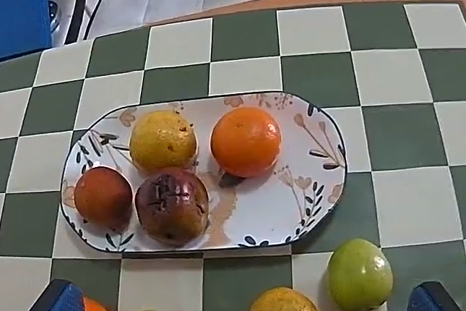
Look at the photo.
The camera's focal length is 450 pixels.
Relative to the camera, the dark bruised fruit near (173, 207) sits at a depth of 35.8 cm.
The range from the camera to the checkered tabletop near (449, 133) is 42.1 cm.
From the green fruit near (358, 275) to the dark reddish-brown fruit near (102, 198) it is 22.5 cm.
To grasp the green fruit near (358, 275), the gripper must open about 5.4 cm.
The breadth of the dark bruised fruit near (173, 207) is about 6.3 cm.
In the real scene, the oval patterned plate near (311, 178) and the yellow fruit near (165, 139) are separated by 13.8 cm, point to point.
